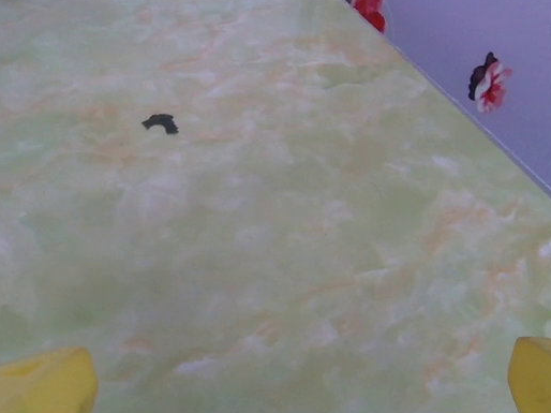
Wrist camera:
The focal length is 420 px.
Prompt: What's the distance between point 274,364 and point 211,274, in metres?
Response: 0.05

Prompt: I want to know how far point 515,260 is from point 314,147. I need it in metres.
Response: 0.12

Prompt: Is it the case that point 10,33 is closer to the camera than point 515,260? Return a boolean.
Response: False

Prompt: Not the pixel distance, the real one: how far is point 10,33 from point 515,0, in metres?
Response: 0.36

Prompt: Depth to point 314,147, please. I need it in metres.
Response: 0.24

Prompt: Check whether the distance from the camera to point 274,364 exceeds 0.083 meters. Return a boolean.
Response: True

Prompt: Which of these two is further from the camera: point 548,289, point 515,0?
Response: point 515,0

